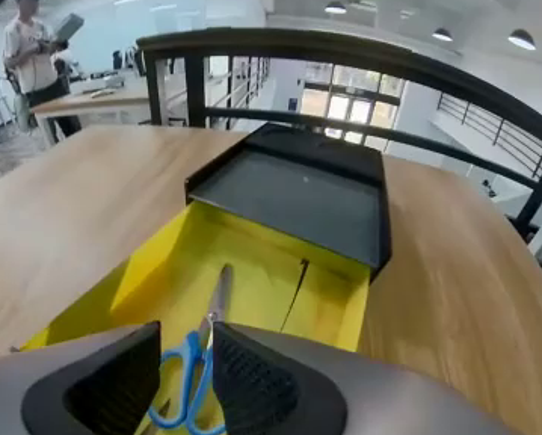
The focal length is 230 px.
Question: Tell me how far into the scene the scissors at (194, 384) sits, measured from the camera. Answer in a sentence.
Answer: The scissors at (194, 384) appears at a camera distance of 15.0 cm.

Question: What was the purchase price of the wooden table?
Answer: The price of the table cannot be determined from the photo.

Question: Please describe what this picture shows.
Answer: A gripper is positioned above an open yellow and black container holding blue-handled scissors on a wooden table, with a black railing and a bright indoor space in the background.

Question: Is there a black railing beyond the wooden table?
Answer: Yes, there is.

